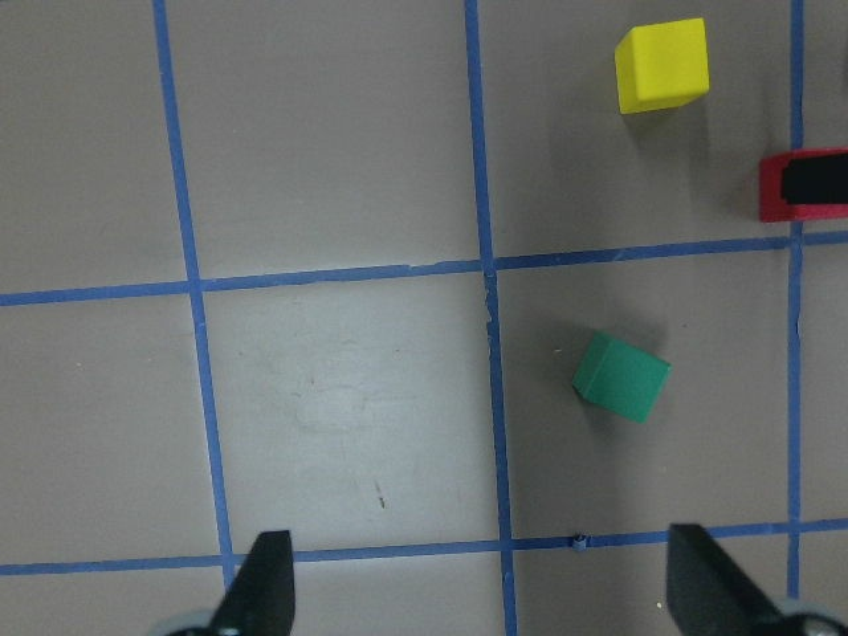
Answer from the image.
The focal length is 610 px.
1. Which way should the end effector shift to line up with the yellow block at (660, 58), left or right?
Right.
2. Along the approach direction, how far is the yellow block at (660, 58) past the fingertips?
~0.29 m.
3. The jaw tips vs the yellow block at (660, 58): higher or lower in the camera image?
Lower.
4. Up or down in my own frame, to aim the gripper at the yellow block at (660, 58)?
Up.
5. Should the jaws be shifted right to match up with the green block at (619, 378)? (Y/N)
Y.
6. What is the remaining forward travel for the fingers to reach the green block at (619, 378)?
~0.29 m.
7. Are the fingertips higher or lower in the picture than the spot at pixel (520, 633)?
Higher.
